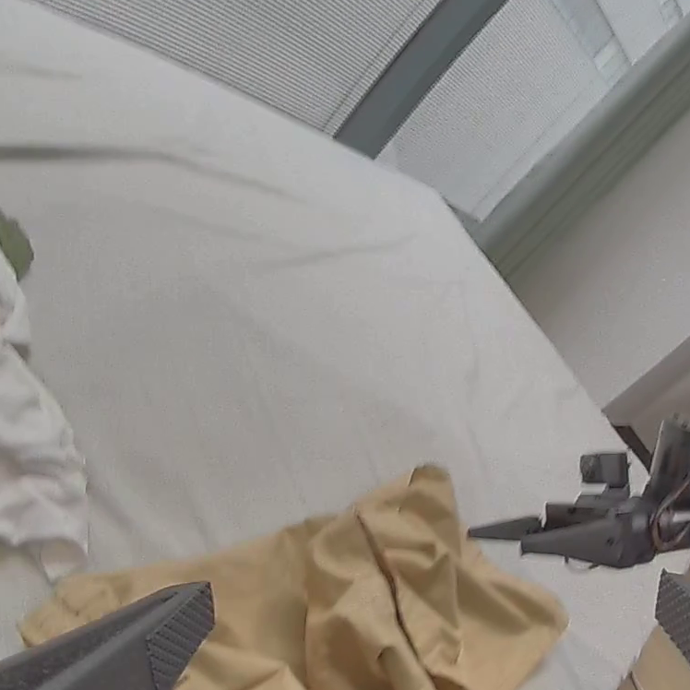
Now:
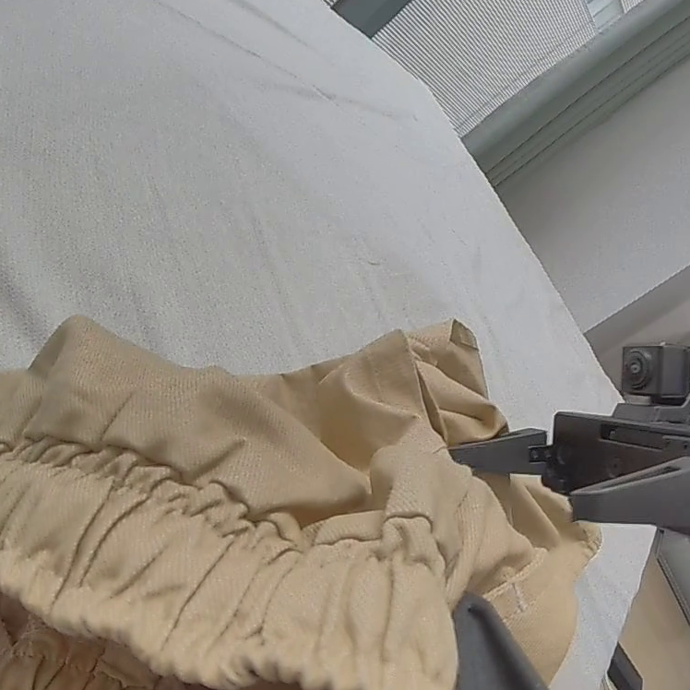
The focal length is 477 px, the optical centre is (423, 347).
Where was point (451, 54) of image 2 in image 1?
[453, 157]
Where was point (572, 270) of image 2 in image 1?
[598, 339]
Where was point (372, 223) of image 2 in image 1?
[366, 372]
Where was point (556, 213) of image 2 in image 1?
[576, 286]
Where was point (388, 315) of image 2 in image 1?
[377, 458]
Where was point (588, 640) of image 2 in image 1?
out of view
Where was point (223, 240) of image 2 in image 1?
[240, 427]
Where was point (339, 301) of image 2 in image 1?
[333, 454]
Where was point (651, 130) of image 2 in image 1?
[656, 192]
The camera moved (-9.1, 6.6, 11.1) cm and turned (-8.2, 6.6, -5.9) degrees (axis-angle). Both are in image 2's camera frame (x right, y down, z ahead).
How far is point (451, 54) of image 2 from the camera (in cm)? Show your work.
Same point in image 1: (453, 157)
Lens distortion: too large to triangulate
Estimated depth ≈ 148.9 cm
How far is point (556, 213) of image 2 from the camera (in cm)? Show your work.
Same point in image 1: (576, 286)
Lens distortion: small
With the camera's turn undone = (576, 286) rotated by (8.2, -6.6, 5.9) degrees = (529, 231)
Shift in x = 529 - 556 = -27 px
Pixels from centre = 529 - 423 = 106 px
Depth = (focal length * move right - pixels from centre * move ahead) / shift = (477 * (-9.1) - 106 * 11.1) / (-27) = (-4340.7 - 1176.6) / (-27) = -5517.3 / (-27) = 204.3 cm
